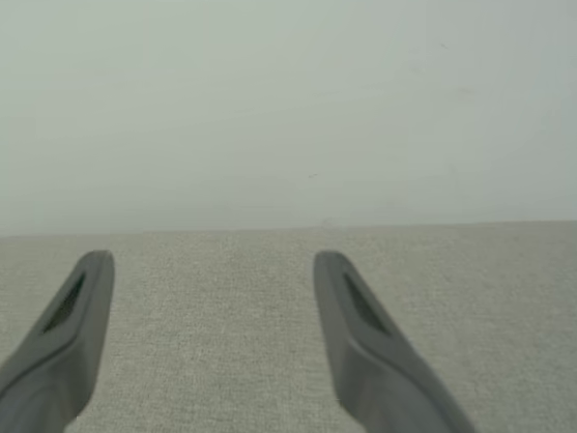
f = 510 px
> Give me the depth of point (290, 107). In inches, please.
23.1 inches
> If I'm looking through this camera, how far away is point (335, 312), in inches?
3.7 inches
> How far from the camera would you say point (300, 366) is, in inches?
11.9 inches
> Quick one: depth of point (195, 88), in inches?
22.6 inches
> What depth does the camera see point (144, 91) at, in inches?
22.6 inches
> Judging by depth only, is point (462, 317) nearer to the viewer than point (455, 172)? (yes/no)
yes
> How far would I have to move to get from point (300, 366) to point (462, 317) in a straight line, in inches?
4.6 inches
